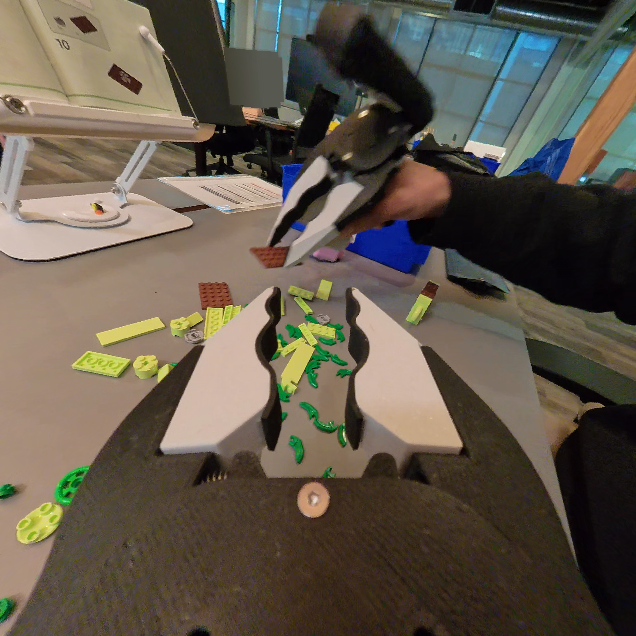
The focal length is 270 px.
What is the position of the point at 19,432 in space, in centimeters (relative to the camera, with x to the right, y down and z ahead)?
(-17.9, 6.9, 16.0)

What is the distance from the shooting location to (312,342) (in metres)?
0.274

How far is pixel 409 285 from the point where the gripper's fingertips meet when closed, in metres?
0.334

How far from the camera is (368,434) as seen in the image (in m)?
0.071

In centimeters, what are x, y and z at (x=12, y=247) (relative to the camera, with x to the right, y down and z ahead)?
(-32.6, -7.5, 28.5)

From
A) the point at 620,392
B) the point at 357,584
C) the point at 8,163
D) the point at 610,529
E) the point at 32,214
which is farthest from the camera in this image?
the point at 620,392

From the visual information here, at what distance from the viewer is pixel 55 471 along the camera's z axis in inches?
5.88

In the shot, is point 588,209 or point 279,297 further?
point 588,209

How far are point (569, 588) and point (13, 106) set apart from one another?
1.243ft

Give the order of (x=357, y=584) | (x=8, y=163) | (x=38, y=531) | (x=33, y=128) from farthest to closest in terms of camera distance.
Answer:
(x=8, y=163) → (x=33, y=128) → (x=38, y=531) → (x=357, y=584)

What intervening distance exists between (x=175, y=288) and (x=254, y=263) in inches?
4.66

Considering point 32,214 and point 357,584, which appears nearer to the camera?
point 357,584

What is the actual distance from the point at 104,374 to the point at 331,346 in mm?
193

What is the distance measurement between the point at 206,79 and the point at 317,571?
539 millimetres

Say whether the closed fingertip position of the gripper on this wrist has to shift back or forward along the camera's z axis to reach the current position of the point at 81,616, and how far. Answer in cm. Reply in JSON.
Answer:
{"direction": "back", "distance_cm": 11.5}

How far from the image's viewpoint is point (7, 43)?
207 millimetres

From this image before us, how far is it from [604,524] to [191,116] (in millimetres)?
598

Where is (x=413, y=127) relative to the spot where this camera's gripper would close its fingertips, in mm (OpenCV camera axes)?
(83, -151, 79)

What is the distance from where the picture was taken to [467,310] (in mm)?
422

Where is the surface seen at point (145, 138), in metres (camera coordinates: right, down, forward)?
(-0.204, -0.211, 0.315)

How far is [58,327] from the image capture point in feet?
0.736

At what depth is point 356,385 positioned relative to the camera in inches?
3.11

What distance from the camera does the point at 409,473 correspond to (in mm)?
66

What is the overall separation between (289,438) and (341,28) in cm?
26.5

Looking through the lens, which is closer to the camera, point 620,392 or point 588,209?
point 588,209

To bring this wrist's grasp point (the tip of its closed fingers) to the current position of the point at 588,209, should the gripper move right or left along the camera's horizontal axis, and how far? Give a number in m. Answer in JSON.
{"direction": "right", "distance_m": 0.284}

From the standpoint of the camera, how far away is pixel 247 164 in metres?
3.839
